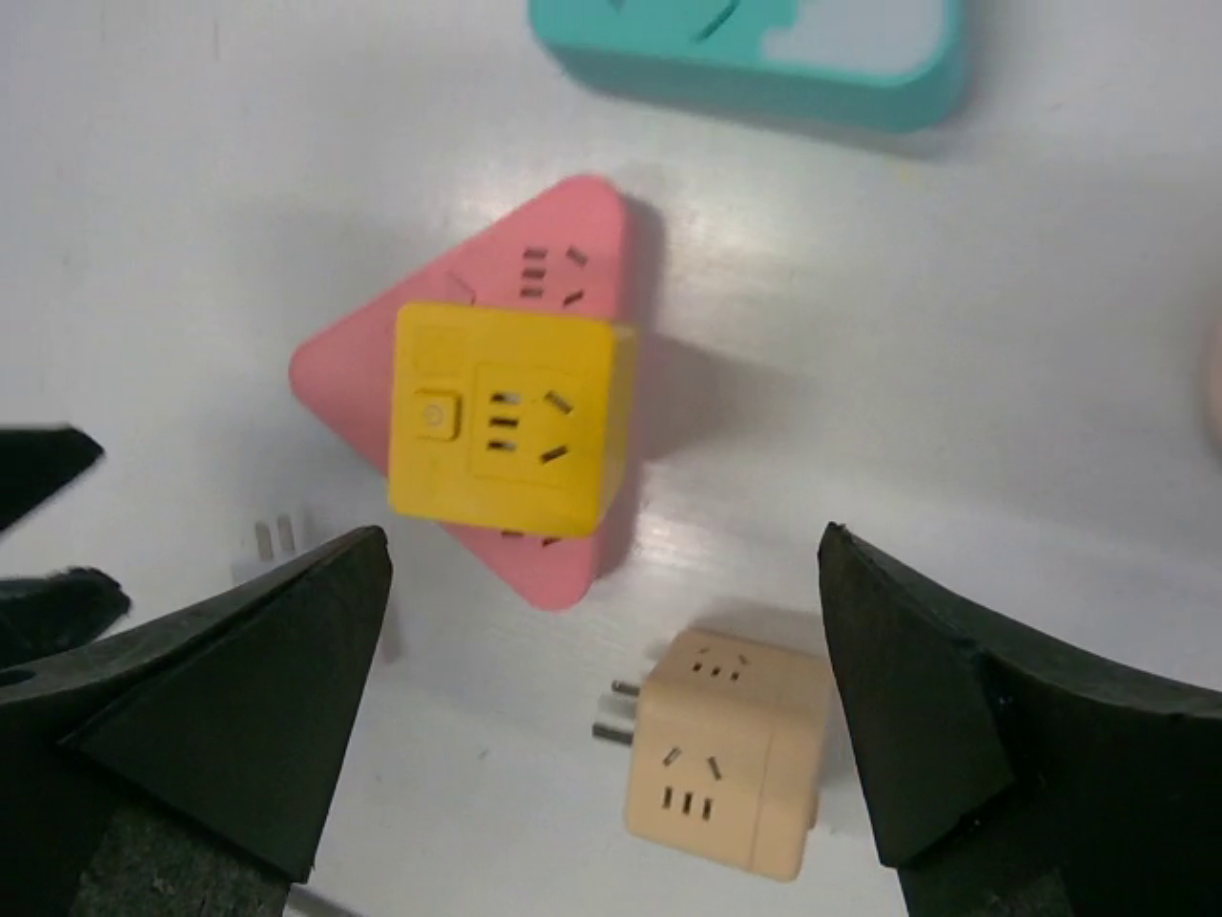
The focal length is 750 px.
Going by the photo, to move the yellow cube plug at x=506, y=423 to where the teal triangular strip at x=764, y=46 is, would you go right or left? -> Right
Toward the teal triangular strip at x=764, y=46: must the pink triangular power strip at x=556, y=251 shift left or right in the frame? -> Right
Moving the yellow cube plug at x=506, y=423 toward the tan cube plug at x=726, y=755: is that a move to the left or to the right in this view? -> Right
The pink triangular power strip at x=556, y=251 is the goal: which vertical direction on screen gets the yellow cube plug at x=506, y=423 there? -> Up
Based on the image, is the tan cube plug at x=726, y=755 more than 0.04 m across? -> Yes
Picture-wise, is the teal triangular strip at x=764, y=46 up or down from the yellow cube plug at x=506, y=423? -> Up
